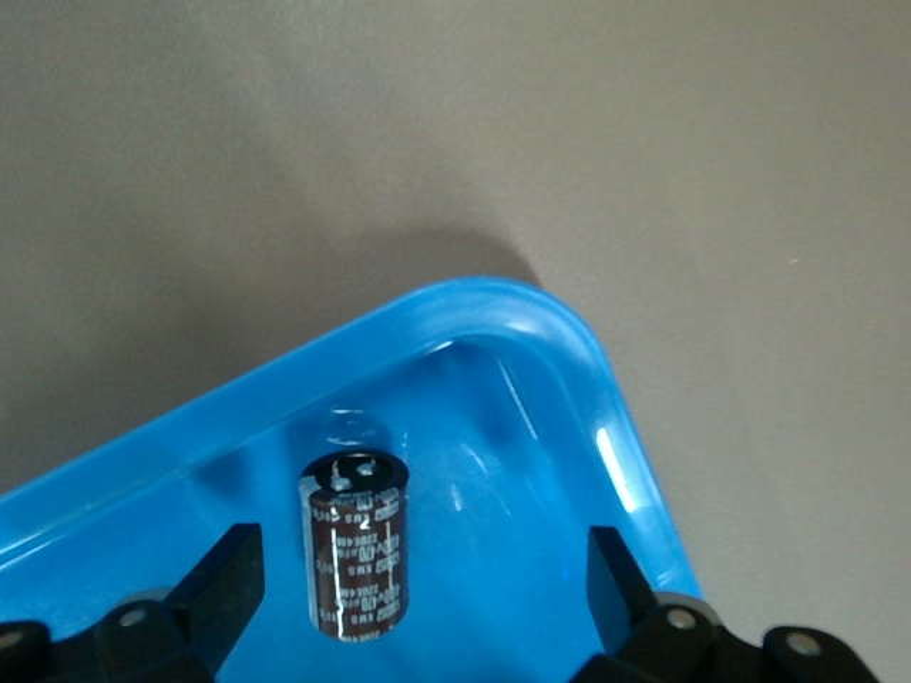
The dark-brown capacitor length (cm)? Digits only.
5.4
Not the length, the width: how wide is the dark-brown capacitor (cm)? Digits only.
2.8
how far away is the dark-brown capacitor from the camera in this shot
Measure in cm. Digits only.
14.7
